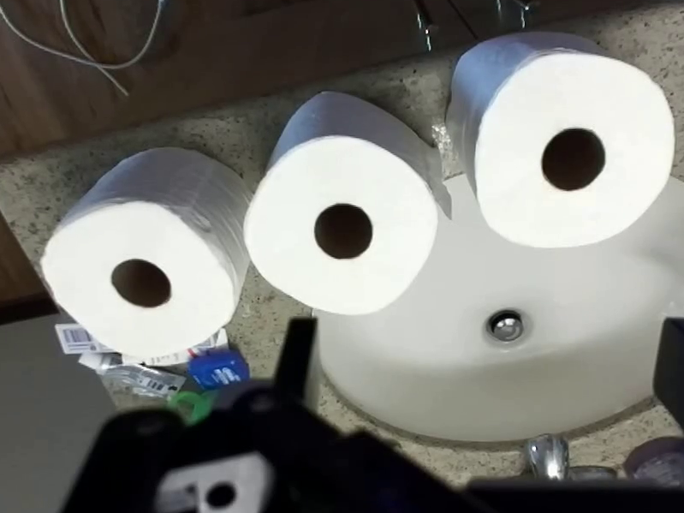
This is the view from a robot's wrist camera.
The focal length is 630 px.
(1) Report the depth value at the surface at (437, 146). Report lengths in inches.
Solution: Around 20.5 inches.
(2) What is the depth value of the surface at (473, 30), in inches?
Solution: Approximately 22.6 inches.
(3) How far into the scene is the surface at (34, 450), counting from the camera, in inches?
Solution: Approximately 44.7 inches.
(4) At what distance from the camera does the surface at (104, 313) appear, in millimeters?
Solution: That's 475 millimeters.
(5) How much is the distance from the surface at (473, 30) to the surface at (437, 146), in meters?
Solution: I'd say 0.134 meters.
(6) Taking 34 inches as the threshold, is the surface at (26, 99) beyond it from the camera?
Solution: Yes.
